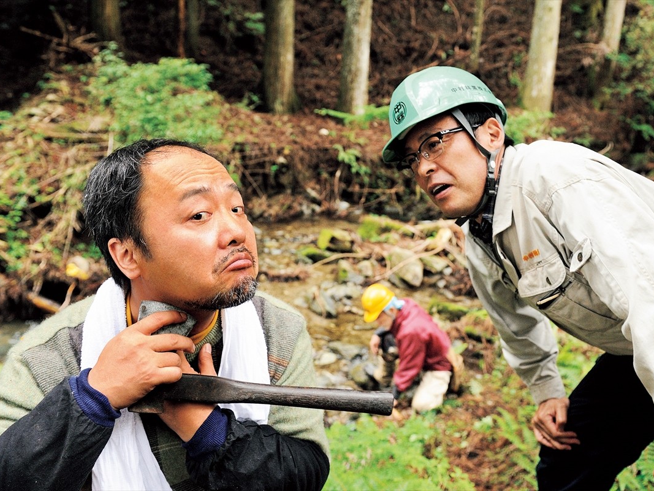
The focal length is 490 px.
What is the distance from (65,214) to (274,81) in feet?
21.0

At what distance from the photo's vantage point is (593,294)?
2.11 m

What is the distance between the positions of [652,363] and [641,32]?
1602 centimetres

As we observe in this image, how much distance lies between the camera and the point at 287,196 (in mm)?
9989

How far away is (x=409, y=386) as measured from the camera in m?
5.38

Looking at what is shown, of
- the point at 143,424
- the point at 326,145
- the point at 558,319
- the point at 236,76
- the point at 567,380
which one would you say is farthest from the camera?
the point at 236,76

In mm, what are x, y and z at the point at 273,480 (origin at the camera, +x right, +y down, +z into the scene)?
(-191, 830, 1735)

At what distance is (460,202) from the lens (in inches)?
94.8

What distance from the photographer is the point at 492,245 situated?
98.2 inches

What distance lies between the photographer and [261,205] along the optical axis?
31.5 ft

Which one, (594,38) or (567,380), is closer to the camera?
(567,380)

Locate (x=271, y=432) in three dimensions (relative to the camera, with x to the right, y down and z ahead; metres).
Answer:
(-0.21, 0.70, 1.85)

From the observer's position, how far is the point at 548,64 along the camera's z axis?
12.1 metres

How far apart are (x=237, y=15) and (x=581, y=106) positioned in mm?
10706

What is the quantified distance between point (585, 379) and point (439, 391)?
7.71 feet

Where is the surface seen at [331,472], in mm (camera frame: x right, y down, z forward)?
(34, 1555, 3361)

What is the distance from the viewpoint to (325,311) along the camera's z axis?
6915 mm

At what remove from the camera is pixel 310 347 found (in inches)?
87.2

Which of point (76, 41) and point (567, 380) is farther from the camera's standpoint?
point (76, 41)

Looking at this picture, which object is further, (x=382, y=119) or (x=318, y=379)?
(x=382, y=119)

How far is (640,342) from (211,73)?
1345 centimetres

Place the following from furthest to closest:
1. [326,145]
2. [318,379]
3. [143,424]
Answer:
[326,145] > [318,379] > [143,424]

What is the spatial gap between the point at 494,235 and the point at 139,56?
12920 millimetres
